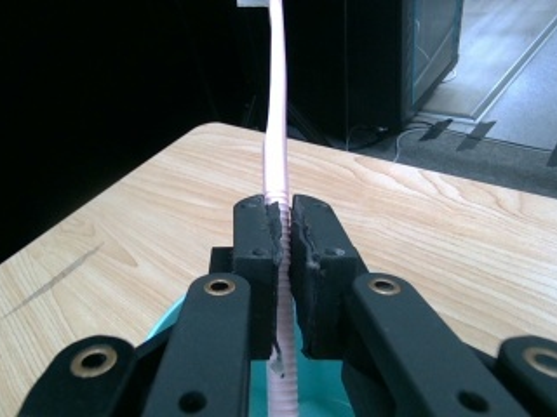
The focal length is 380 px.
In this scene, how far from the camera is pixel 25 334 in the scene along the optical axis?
25.5 cm

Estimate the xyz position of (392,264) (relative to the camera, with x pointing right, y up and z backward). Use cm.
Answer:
(7.1, -3.5, -24.3)

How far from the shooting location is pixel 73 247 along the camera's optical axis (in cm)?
32.0

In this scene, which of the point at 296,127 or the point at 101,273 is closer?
the point at 101,273

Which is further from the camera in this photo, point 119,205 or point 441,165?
point 441,165

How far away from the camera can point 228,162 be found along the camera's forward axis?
14.71 inches

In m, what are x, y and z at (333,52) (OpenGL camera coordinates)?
(0.168, 0.486, -1.193)

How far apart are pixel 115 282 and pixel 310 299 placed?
9.47 inches

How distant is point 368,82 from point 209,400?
4.654 ft

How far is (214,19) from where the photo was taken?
43.76 inches

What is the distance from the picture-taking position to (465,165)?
1.318 metres

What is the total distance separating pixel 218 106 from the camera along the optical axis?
122.7 centimetres

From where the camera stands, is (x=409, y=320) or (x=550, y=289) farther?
(x=550, y=289)

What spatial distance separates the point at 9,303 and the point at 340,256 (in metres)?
0.312

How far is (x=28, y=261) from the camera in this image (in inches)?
12.48

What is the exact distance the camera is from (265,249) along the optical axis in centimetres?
7.8

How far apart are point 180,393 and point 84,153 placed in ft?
3.172

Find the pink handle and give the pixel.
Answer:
(277, 105)
